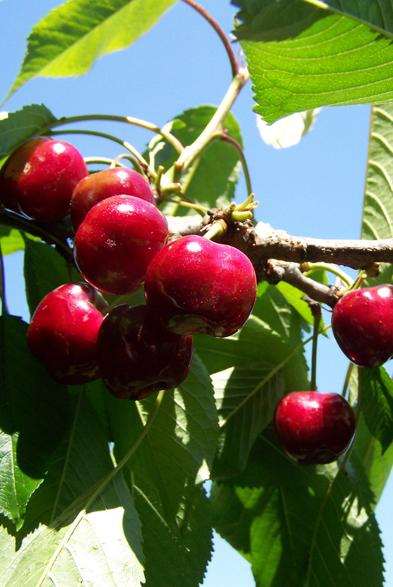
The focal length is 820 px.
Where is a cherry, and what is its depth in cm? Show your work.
Location: (201, 287)
Edge pixels: (146, 274), (254, 300)
Apparent size = sqrt((254 - 146)^2 + (300 - 274)^2) = 111 px
Physical size: about 2.3 cm
Distance from the camera = focal length * physical size / apparent size = 820 * 2.3 / 111 = 17.0 cm
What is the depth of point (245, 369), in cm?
24.8
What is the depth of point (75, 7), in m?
0.25
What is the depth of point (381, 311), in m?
0.20
